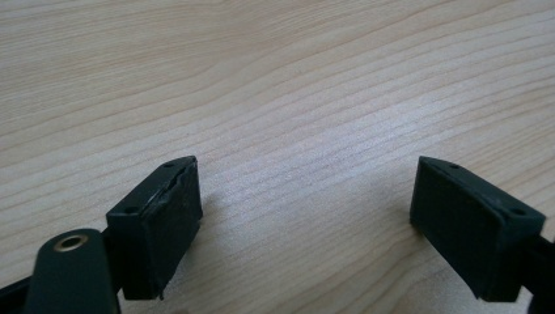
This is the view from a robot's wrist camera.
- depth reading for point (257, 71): 14 centimetres
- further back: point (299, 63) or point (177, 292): point (299, 63)
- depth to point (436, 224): 8 centimetres
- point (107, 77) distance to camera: 14 centimetres
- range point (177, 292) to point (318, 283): 5 centimetres
